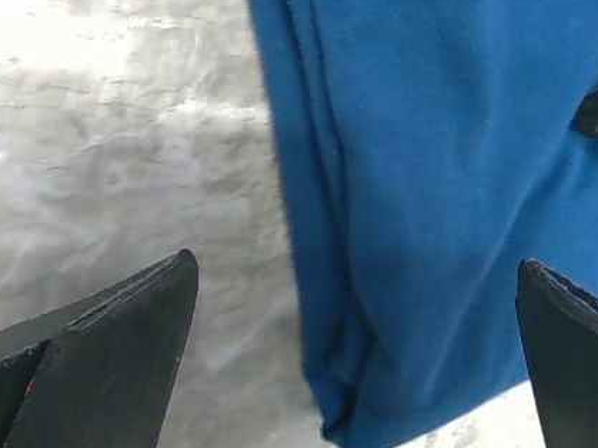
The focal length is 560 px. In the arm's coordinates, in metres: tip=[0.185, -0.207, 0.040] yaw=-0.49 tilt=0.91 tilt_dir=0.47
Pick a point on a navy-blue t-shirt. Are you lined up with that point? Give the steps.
Navy-blue t-shirt: at (443, 0)
Where the gripper would land if lowered straight down: (308, 249)
Error right in the image ≈ 0.029 m
Error up in the image ≈ 0.072 m
Image right, in the arm's axes = (cos(yaw), sin(yaw)) = (cos(-0.49), sin(-0.49)) = (0.882, -0.471)
Image up, in the arm's axes = (-sin(yaw), cos(yaw)) = (0.471, 0.882)
Move = error right × image right + error up × image up = 0.029 × (0.882, -0.471) + 0.072 × (0.471, 0.882) = (0.059, 0.050) m
Target = tip + move = (0.185, -0.207) + (0.059, 0.050) = (0.244, -0.157) m
Length of the move = √(0.059² + 0.050²) = 0.077 m
Lined up (within 0.02 m)? 0.077 ≥ 0.02, so no
